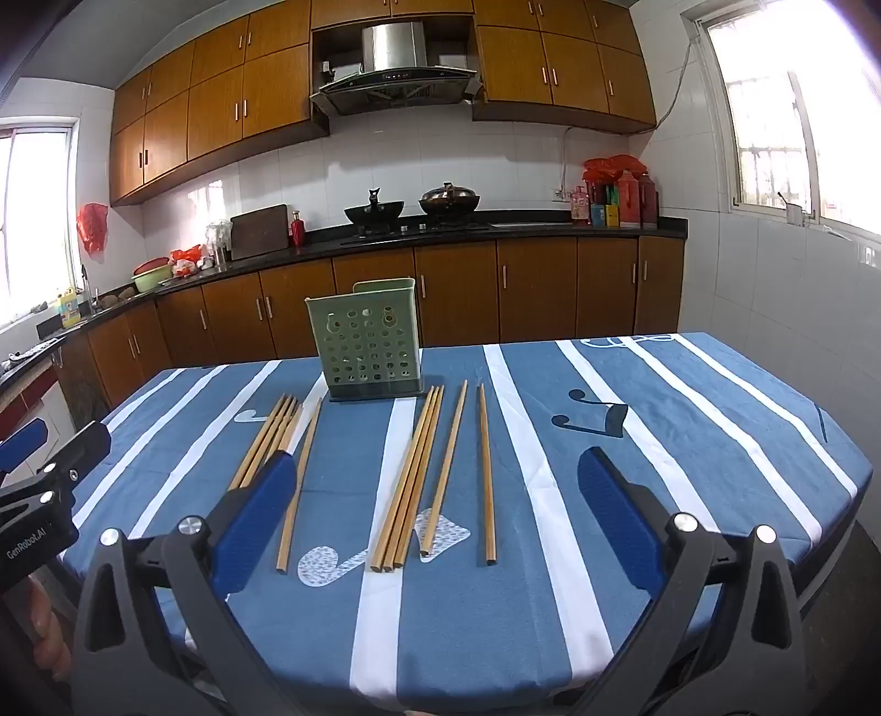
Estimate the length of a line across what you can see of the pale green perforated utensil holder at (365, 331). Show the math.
Actual size ≈ 12.8 cm
Edge pixels: (316, 344), (417, 336)
Size in the image = √((417 − 316)² + (344 − 336)²) = 101 px
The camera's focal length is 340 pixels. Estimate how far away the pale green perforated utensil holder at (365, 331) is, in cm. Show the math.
Distance = focal length × actual size / size in the image = 340 × 12.8 / 101 = 43.1 cm
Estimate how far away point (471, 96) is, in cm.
153.9
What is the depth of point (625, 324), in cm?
165.7
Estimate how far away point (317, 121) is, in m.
1.43
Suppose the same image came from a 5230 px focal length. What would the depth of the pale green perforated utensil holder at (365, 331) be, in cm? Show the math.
Distance = focal length × actual size / size in the image = 5230 × 12.8 / 101 = 662.8 cm
